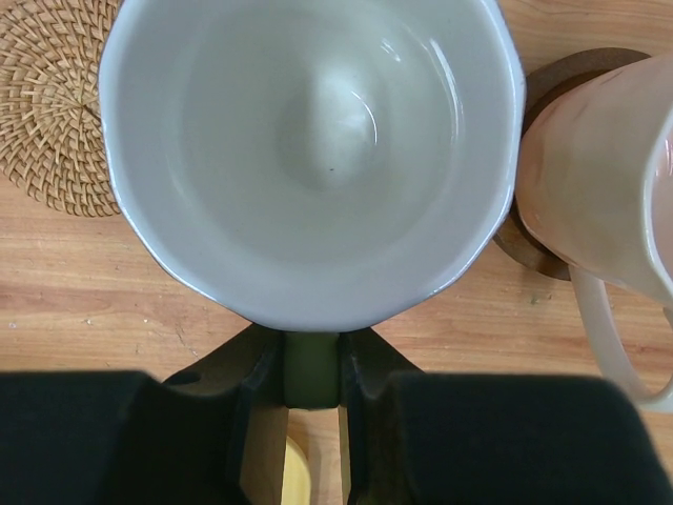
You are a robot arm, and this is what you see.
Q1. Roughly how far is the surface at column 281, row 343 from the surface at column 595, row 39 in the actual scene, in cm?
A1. 21 cm

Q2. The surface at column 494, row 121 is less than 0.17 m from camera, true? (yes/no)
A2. Yes

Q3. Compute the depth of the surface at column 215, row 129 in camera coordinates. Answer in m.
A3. 0.10 m

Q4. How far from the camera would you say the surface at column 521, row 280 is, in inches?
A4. 8 in

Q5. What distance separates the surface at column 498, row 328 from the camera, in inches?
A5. 9 in

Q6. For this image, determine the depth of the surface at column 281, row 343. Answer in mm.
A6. 99 mm

